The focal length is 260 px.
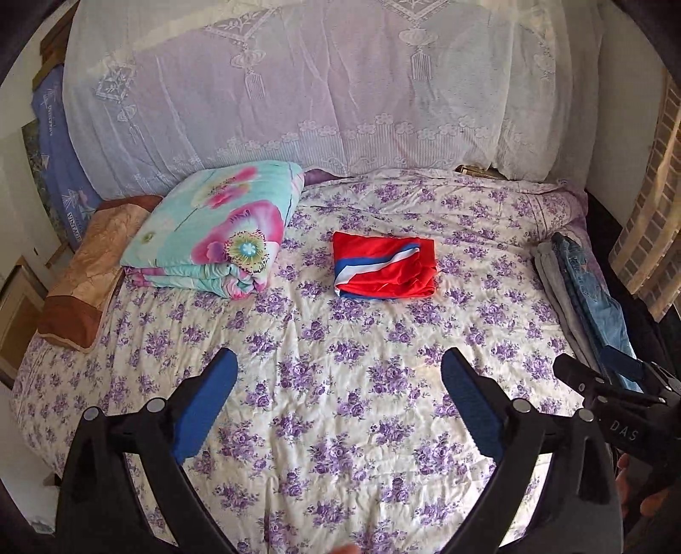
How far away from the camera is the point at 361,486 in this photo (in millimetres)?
297

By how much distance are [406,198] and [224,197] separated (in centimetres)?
48.4

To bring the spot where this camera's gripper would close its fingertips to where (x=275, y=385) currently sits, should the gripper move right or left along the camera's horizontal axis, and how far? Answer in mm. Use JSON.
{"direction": "left", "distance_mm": 106}

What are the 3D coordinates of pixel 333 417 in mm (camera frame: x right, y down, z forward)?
(-8, 218, 377)

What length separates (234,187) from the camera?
0.619m

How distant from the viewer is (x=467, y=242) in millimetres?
629

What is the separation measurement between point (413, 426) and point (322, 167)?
2.384ft

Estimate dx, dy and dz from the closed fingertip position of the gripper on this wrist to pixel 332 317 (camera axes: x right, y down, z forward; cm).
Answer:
(-1.2, 3.7, 37.8)

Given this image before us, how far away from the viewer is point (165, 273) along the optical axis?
20.77 inches

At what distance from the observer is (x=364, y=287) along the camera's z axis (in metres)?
0.524

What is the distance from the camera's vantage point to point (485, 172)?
668 mm

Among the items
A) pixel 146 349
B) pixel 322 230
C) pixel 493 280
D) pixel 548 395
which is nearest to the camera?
pixel 548 395

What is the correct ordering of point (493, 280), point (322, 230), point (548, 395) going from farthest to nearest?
point (322, 230)
point (493, 280)
point (548, 395)

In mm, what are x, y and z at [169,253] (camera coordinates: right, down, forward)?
(-383, -60, 504)

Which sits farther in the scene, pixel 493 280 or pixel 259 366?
pixel 493 280

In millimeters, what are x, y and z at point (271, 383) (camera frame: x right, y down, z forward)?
(-114, 176, 414)

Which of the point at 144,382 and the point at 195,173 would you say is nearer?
the point at 144,382

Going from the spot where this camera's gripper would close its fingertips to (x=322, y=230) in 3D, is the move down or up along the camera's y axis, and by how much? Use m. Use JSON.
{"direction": "up", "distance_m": 0.167}

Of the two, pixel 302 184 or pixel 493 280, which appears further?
pixel 302 184

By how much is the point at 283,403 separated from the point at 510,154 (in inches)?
33.65

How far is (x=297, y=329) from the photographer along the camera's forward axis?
493 mm

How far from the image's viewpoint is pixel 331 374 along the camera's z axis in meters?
0.431

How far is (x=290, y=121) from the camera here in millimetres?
633

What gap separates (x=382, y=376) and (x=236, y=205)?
490 millimetres

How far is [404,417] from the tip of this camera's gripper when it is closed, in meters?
0.322

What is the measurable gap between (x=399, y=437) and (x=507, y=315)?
0.348 m

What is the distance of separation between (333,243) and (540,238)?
0.611 metres
